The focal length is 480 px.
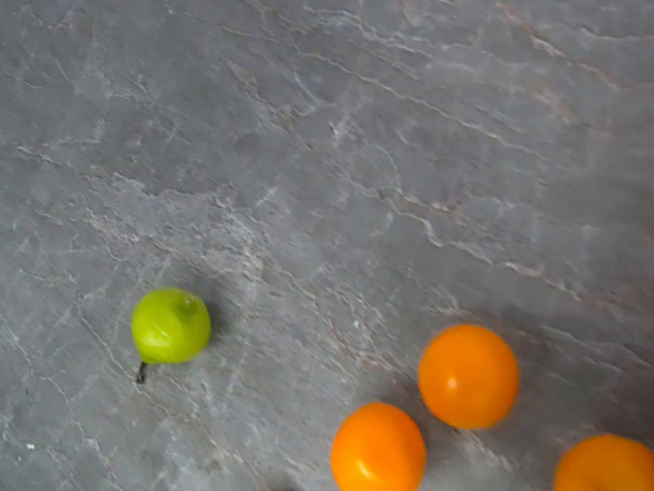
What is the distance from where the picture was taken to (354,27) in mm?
228

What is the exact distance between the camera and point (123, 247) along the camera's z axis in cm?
23.7

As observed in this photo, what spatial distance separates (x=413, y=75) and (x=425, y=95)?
0.035 ft

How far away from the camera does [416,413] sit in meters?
0.173

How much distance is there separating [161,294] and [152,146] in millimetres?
84

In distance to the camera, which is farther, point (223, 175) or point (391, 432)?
point (223, 175)

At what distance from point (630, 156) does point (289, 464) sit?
6.58 inches

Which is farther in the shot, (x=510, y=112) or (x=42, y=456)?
(x=42, y=456)

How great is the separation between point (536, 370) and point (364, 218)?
8.6cm

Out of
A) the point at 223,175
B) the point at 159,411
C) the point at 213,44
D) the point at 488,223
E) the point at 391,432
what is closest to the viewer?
the point at 391,432

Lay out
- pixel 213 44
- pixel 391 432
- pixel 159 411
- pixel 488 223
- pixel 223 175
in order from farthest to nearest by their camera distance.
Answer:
pixel 213 44 > pixel 223 175 > pixel 159 411 > pixel 488 223 > pixel 391 432

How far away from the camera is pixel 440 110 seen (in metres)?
0.203

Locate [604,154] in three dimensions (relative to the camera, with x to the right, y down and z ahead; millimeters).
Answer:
(103, -31, 178)

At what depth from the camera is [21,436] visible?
22.6 centimetres

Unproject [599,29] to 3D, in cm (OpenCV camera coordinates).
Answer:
(10.6, -7.7, 19.1)

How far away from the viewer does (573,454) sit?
0.137 m

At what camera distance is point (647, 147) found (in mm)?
173

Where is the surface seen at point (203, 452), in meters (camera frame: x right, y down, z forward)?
(-0.051, 0.081, 0.196)

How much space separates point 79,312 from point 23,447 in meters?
0.063

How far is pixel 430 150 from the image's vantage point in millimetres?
200

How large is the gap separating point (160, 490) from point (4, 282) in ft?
0.442

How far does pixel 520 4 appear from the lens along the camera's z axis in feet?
0.672

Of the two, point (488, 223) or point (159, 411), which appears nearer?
point (488, 223)
